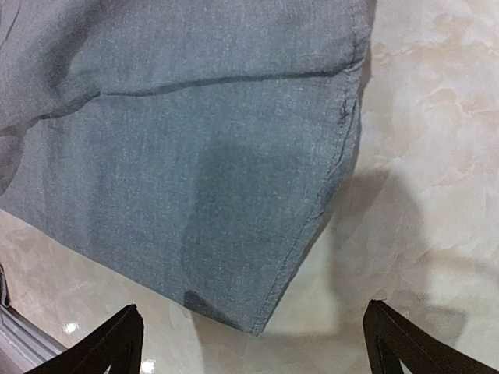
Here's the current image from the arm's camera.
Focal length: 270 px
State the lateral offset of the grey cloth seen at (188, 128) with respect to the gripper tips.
left: 3.0 cm

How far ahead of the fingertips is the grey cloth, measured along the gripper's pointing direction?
5.8 cm

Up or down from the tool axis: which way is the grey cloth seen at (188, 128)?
up

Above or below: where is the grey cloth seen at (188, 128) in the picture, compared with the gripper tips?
above

